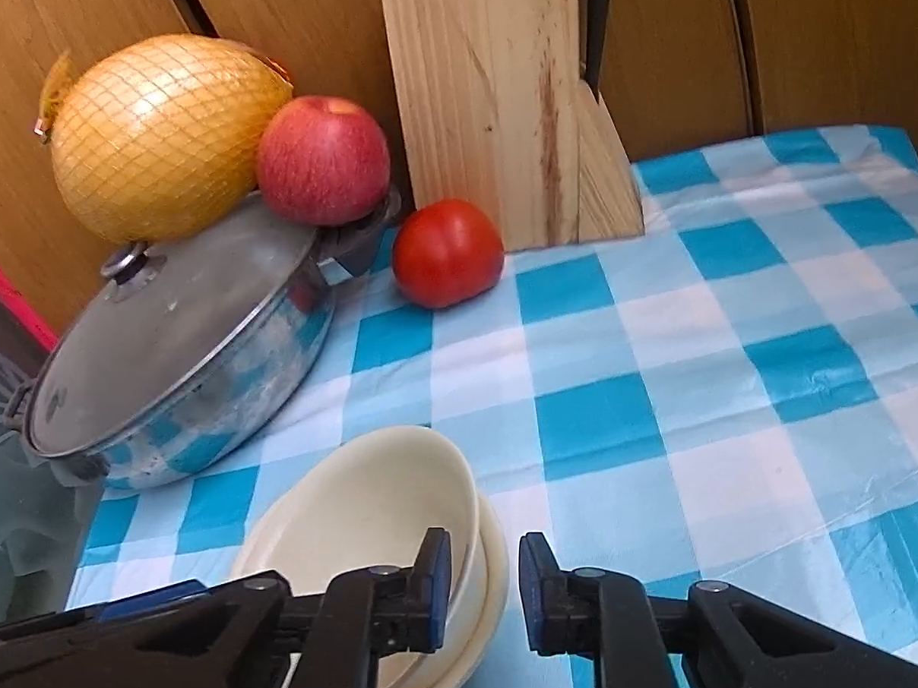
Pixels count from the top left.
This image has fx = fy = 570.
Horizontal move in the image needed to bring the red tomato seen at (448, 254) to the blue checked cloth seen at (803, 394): right.
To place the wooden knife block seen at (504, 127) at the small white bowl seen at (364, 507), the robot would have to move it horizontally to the left in the image.
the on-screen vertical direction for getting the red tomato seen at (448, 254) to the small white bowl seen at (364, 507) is down
